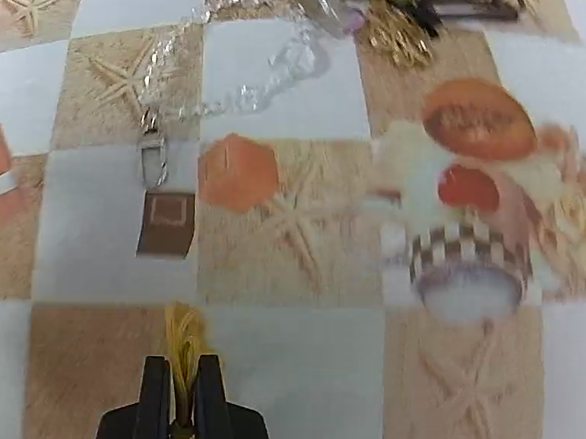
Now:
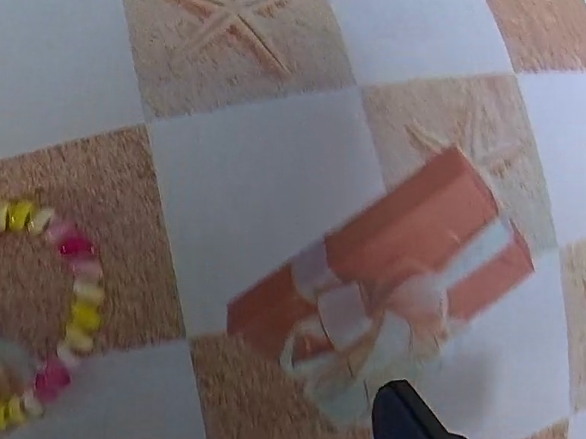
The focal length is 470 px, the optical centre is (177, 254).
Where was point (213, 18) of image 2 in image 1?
[455, 399]
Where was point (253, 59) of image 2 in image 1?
out of view
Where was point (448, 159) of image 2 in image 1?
out of view
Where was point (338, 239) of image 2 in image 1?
out of view
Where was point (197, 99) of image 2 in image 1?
out of view
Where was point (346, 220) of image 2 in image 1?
out of view
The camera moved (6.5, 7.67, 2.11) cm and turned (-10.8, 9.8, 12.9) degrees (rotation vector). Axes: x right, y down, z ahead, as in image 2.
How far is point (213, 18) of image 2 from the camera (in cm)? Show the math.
Match in image 1: (455, 399)
Lens distortion: too large to triangulate
Depth by eye ≈ 13.3 cm
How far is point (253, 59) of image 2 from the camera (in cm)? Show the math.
Match in image 1: out of view, so can't triangulate
Depth by eye ≈ 13.2 cm
